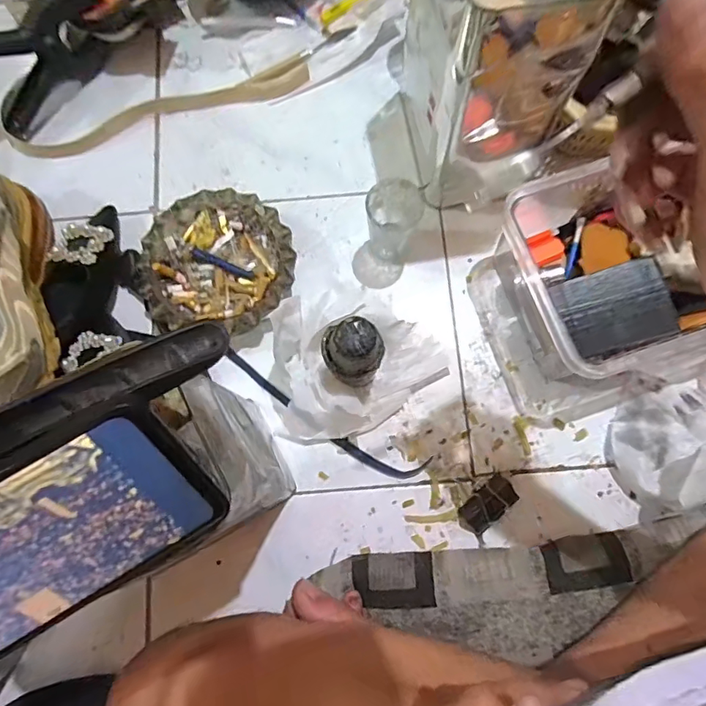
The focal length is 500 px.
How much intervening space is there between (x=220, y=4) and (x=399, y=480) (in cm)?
57.7

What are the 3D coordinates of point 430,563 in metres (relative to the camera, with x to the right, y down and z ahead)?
(0.065, 0.176, 0.413)

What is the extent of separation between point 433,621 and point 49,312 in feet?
1.43

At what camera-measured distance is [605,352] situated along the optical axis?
0.40m

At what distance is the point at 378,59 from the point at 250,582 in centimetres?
55.9

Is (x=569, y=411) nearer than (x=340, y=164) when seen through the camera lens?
Yes

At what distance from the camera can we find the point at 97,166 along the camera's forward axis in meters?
0.54

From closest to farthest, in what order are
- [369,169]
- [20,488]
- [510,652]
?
1. [20,488]
2. [510,652]
3. [369,169]

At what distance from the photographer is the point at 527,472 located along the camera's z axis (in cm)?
45.8

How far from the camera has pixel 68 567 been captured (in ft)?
0.68

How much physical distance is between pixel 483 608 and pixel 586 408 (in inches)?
8.12

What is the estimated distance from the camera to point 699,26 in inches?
5.90

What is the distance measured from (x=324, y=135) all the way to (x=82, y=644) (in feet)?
1.78

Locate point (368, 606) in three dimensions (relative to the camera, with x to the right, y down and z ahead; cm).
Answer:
(1.3, 21.1, 41.2)

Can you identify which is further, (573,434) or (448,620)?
(573,434)

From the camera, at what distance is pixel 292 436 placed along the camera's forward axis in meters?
0.47

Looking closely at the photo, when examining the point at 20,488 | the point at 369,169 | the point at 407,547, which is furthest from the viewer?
the point at 369,169

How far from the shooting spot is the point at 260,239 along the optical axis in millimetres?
490

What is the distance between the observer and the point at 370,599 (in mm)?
412

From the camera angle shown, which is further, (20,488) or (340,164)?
(340,164)

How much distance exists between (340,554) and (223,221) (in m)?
0.34

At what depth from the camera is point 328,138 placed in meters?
0.54

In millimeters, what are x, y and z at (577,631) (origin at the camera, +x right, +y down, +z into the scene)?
(179, 222, 394)
